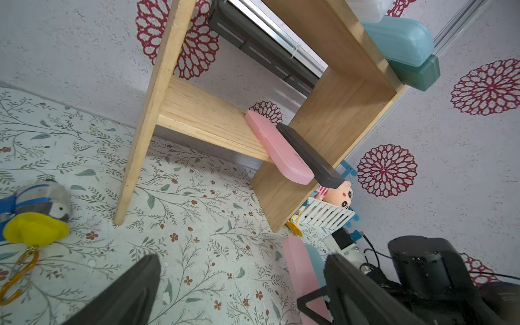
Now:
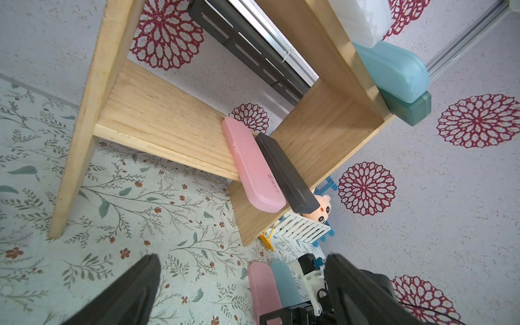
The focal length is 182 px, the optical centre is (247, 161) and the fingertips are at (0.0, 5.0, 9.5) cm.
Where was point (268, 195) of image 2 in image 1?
[299, 167]
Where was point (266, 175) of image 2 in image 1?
[293, 153]
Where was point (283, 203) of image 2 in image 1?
[312, 176]
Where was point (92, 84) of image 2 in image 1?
[160, 79]
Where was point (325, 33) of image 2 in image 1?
[336, 16]
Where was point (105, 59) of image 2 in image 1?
[170, 59]
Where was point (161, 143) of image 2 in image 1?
[205, 129]
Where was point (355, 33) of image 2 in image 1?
[362, 13]
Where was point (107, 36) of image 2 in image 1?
[173, 40]
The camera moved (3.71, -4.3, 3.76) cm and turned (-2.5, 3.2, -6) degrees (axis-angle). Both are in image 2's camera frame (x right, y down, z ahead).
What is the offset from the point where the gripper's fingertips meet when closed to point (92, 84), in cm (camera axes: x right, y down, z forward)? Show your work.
Same point in image 1: (160, 79)
Lens distortion: small
Without the rotation = (160, 79) rotated by (2.5, -3.2, 6) degrees = (155, 57)
Parallax in x = 155 - 92 = 63 px
Pixels from centre = 155 - 247 = -92 px
Depth = (focal length · move right - pixels from centre · move ahead) / parallax = (182 · 3.71 - (-92) · 3.76) / 63 = (675.22 - (-345.92)) / 63 = 1021.14 / 63 = 16.2 cm
Right of the camera ≈ -13.7 cm
Down from the camera ≈ -6.4 cm
From the fingertips = (right, down, depth) - fingertips = (-13.7, -6.4, 16.2) - (0.0, 5.0, 9.5) = (-13.7, -11.4, 6.7) cm
Would closing now pinch that exact spot? no
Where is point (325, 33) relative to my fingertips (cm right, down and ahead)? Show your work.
Same point in image 1: (336, 16)
Lens distortion: small, but non-square pixels can throw off triangulation
Estimated depth ≈ 19.5 cm
Right of the camera ≈ 8.4 cm
Down from the camera ≈ -12.9 cm
From the fingertips = (right, down, depth) - fingertips = (8.4, -12.9, 19.5) - (0.0, 5.0, 9.5) = (8.4, -17.9, 10.0) cm
Would closing now pinch that exact spot? no
